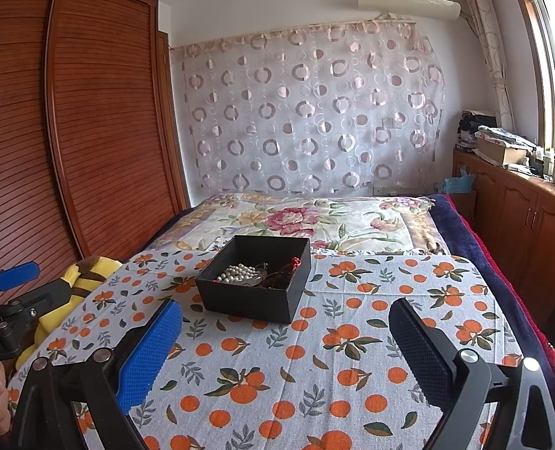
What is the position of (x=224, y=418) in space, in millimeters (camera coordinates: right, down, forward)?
(-52, 183, 188)

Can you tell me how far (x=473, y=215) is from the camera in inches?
58.55

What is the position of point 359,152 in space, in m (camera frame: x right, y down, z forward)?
(0.686, -0.615, 2.012)

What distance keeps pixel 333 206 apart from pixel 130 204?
1043 millimetres

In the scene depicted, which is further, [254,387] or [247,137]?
[247,137]

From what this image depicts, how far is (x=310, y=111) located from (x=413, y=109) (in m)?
0.87

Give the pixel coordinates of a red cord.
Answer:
[295, 262]

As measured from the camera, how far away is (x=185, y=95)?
208.4cm

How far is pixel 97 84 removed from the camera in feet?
2.56

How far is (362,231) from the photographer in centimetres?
107.7

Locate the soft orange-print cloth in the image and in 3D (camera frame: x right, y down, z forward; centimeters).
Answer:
(329, 366), at (5.3, 14.9, 23.6)

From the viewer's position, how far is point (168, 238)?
3.464 ft

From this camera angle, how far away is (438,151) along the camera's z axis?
181.5 cm

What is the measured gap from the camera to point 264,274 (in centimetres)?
36.6

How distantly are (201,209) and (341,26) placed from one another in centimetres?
182.0

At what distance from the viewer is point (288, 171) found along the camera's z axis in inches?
86.91

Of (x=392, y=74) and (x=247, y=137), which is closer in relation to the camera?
(x=392, y=74)

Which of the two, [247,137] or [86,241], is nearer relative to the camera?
[86,241]

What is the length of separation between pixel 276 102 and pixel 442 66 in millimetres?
1500
